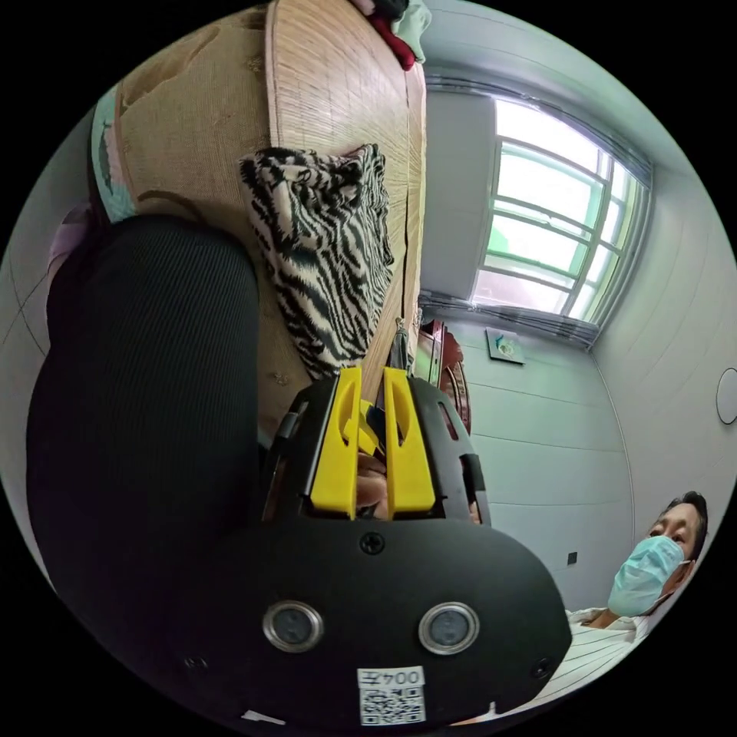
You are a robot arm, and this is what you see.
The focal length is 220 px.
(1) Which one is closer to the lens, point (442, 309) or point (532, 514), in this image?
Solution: I'd say point (532, 514).
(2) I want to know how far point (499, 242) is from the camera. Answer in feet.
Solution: Approximately 6.9 feet.
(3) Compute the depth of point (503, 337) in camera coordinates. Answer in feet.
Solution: It's 8.7 feet away.
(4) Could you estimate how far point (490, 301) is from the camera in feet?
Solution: About 8.8 feet.
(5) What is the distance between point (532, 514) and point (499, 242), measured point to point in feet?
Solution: About 9.6 feet.
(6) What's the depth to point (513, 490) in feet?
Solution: Roughly 5.0 feet from the viewpoint.
